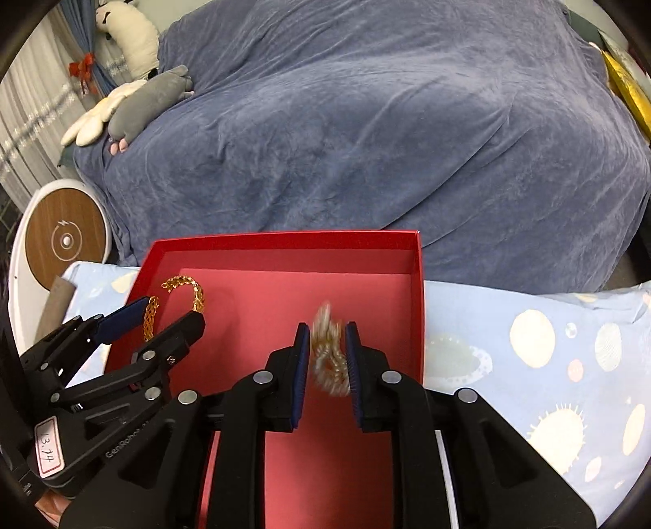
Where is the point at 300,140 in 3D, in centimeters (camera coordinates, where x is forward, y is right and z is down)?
(51.1, -5.6, -27.8)

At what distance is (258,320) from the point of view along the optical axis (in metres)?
0.193

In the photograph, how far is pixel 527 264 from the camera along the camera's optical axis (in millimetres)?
514

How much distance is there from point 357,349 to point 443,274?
59.4 centimetres

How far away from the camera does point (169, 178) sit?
25.62 inches

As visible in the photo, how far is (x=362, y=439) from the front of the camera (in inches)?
5.09

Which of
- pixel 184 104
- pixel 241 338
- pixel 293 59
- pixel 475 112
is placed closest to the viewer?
pixel 241 338

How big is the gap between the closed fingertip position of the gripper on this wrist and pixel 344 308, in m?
0.055

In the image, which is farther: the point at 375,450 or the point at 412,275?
the point at 412,275

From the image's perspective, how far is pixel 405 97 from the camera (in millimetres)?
409

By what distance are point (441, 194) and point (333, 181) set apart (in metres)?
0.252

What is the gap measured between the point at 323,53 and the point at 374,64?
227 mm

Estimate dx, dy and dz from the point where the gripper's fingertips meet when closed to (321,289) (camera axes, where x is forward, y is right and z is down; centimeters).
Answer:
(6.6, -0.4, -1.7)

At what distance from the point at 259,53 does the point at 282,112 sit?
49.8 centimetres

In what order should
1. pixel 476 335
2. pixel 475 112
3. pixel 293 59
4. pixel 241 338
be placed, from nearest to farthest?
pixel 476 335
pixel 241 338
pixel 475 112
pixel 293 59

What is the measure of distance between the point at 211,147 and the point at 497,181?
709 mm

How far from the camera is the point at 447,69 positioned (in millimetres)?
431

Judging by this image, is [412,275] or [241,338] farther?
[241,338]

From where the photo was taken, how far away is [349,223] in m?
0.619

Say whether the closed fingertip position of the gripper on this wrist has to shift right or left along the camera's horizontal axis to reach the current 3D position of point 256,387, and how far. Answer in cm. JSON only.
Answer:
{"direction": "left", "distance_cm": 2.3}

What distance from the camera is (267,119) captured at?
1.627 feet

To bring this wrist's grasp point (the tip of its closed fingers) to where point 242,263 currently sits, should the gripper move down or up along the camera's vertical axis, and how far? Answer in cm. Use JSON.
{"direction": "up", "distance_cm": 3.8}

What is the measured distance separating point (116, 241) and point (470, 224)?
4.566 ft

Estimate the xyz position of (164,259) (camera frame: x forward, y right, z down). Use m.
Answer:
(0.219, -0.165, -0.005)

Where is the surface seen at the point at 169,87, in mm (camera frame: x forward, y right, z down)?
(695, -650, -739)

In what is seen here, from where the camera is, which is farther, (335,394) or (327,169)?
(327,169)

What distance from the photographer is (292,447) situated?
0.440ft
